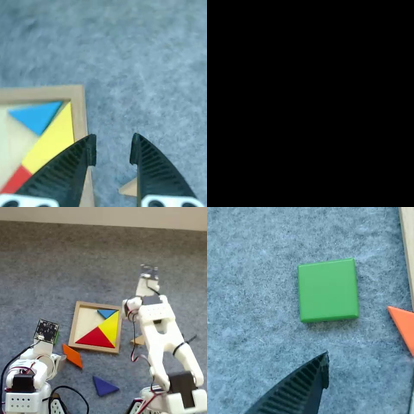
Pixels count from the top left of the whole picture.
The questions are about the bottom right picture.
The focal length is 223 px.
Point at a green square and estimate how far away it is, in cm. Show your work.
Position in the image: (327, 289)
Opposite edges: (325, 261), (330, 320)
Span in the image = √((330 − 325)² + (320 − 261)²) = 59 px
Physical span ≈ 3.4 cm
Depth = focal length × physical span / span in the image = 223 × 3.4 / 59 = 12.9 cm
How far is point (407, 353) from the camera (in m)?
0.13
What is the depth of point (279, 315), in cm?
14.1
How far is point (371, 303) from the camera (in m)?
0.13
